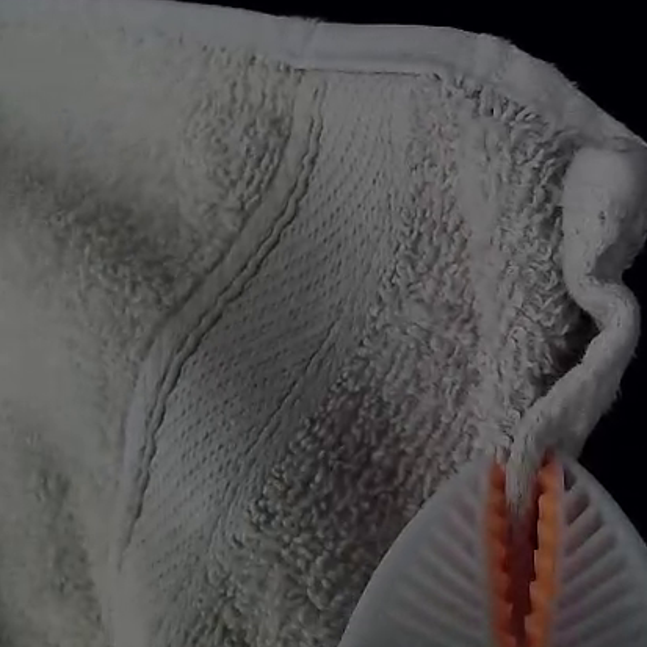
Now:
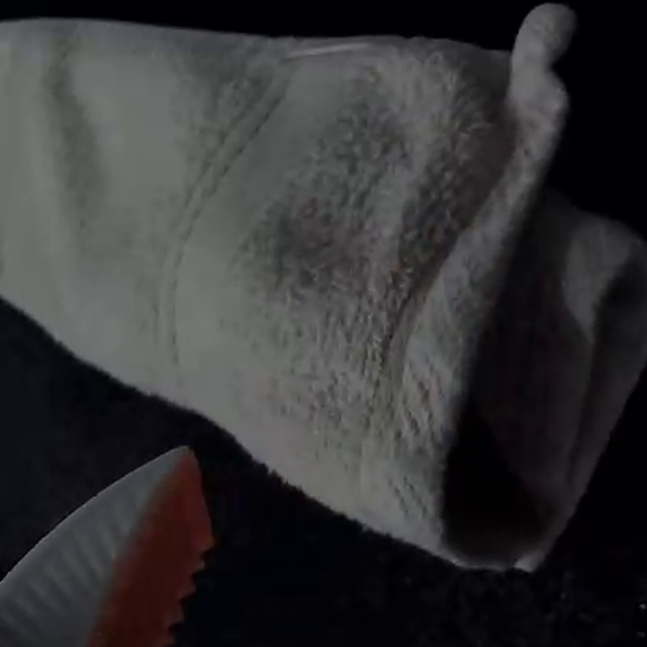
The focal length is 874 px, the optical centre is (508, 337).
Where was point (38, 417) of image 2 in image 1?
out of view
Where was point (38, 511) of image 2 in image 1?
out of view
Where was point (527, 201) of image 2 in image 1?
moved
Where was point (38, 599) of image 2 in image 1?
on the gripper
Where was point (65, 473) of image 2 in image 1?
out of view
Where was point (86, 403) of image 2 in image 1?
out of view
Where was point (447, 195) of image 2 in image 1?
moved
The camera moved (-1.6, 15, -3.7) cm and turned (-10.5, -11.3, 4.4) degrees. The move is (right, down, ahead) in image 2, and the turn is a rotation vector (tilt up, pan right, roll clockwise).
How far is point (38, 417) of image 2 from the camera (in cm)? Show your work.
Same point in image 1: out of view, so can't triangulate
Depth ≈ 27.0 cm
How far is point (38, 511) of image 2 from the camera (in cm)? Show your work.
Same point in image 1: out of view, so can't triangulate
Depth ≈ 27.2 cm
